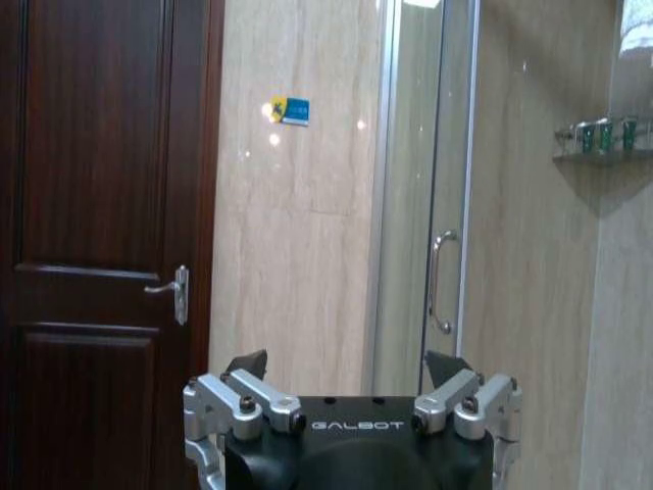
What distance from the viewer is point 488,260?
1.154 metres

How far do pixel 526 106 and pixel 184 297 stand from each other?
127.0 cm

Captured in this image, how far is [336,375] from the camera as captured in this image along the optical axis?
3.544 feet

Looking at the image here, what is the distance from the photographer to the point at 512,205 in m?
1.163

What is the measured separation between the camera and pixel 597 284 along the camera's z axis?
1.191 metres

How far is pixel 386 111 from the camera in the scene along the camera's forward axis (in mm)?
1055

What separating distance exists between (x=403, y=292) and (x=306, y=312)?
1.055ft

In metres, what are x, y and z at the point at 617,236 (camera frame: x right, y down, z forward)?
(0.988, -0.030, 1.136)

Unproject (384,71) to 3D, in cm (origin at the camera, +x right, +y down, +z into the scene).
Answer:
(17.4, -42.1, 106.0)

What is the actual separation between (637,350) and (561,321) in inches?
8.03

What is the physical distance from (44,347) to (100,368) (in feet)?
0.555

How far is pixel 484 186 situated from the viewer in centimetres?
114.4

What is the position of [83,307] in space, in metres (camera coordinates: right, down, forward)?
(-0.790, 0.144, 1.060)

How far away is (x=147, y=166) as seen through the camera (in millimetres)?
1072

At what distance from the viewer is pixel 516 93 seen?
1153 mm

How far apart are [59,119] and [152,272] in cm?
44.5

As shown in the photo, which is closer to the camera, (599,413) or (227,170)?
(227,170)

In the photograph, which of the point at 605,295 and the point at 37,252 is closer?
the point at 37,252

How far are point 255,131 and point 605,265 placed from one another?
4.106 feet

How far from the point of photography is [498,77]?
1141 mm

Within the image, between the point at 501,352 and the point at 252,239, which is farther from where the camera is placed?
the point at 501,352
